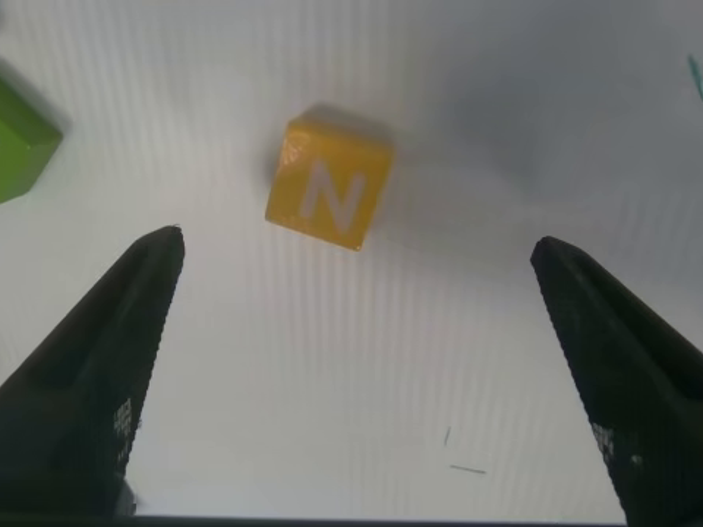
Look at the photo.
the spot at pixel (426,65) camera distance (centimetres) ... 12.9
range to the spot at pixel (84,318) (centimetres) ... 8.3
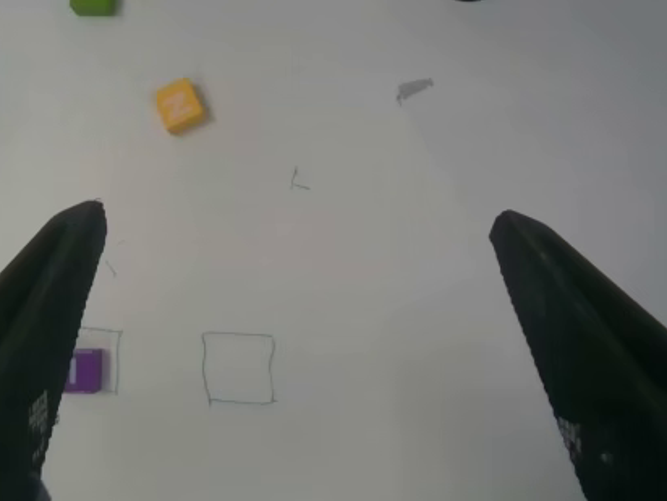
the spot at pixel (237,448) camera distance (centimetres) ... 35.7
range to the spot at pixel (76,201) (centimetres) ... 36.2
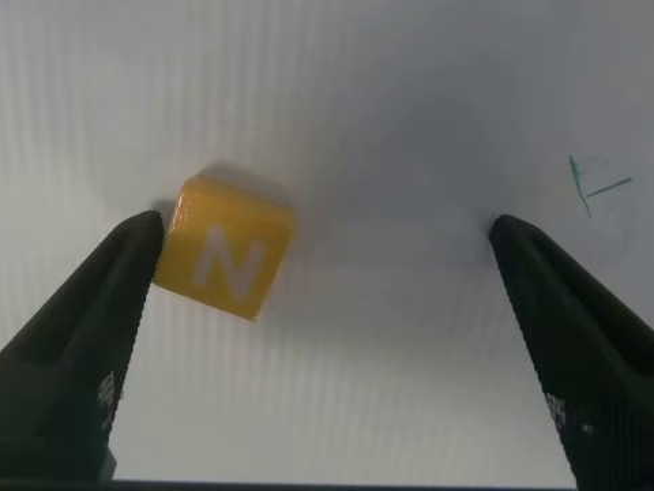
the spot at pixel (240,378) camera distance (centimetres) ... 14.0
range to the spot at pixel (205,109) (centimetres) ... 11.4
